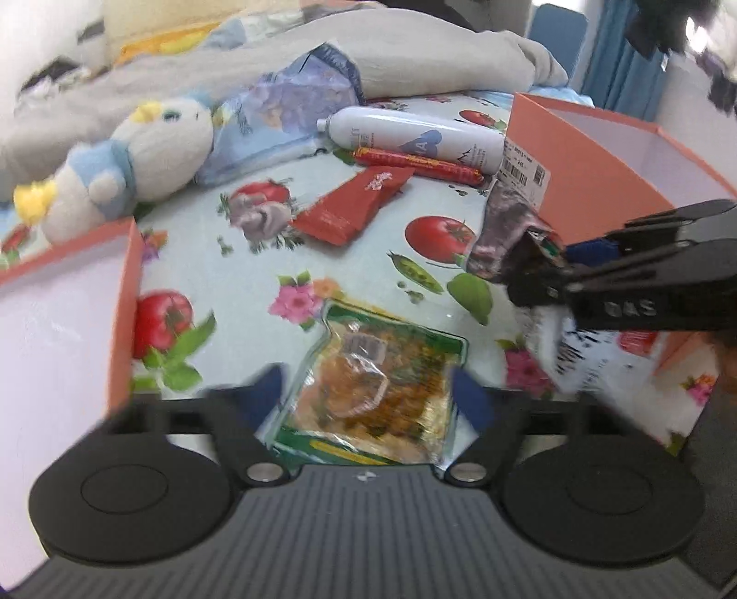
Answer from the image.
How far away from the viewer does the spot at (390, 214) sit? A rough figure will do.

approximately 332 mm

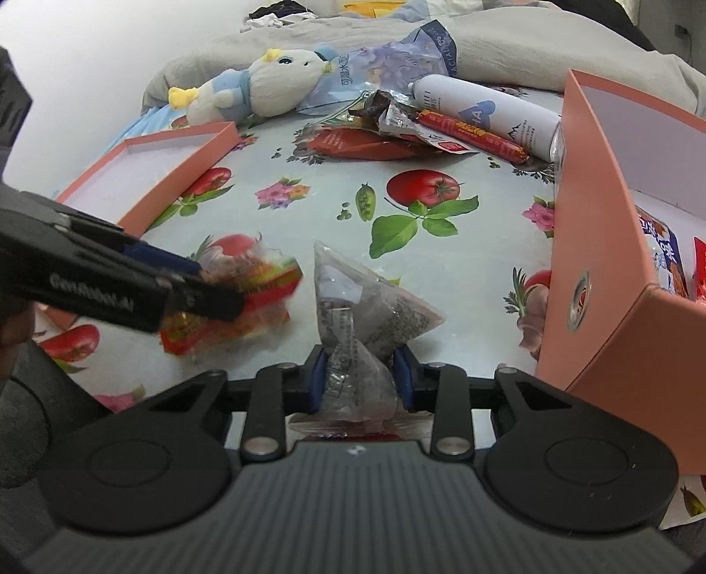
How far away from the viewer does the spot at (310, 286) sit? A rough figure will do.

approximately 228 mm

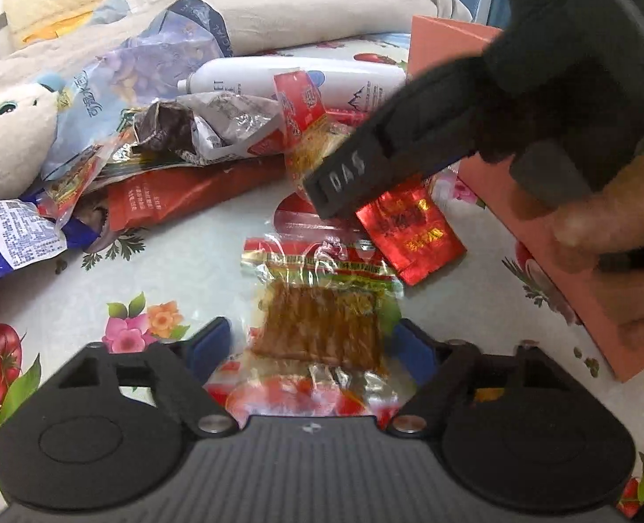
How far away from the viewer does the spot at (42, 264) sit? A rough figure will do.

approximately 179 mm

